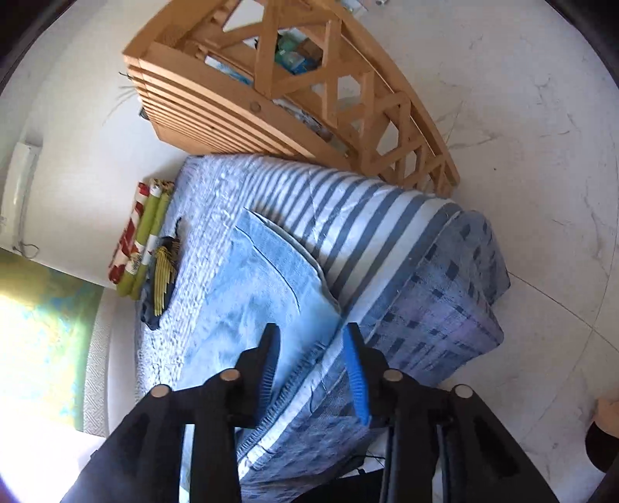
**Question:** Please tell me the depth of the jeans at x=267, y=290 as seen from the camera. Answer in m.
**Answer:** It's roughly 0.216 meters from the lens.

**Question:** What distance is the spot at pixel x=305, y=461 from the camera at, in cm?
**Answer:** I'd say 21.7 centimeters.

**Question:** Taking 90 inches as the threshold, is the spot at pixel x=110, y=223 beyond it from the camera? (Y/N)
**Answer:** N

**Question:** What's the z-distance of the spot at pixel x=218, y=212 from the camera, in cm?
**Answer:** I'd estimate 41.4 centimeters.

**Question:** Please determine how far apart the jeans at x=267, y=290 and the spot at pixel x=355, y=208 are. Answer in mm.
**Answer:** It comes to 106 millimeters.

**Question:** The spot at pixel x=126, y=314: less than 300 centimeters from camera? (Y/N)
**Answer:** Y

